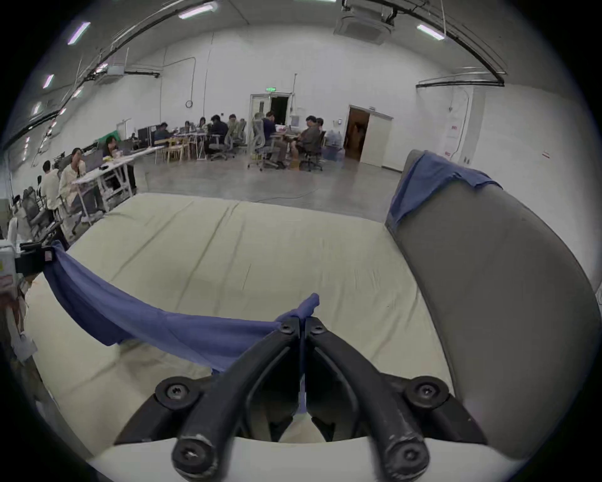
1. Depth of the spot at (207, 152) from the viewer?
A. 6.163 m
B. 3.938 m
B
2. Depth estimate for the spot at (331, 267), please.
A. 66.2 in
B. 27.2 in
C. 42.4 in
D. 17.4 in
B
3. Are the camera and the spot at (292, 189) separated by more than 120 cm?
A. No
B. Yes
B
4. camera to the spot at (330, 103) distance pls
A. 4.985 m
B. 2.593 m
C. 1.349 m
A
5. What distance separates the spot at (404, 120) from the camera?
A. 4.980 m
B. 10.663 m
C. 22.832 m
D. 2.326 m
A
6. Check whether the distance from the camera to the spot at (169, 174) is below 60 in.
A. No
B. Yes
A
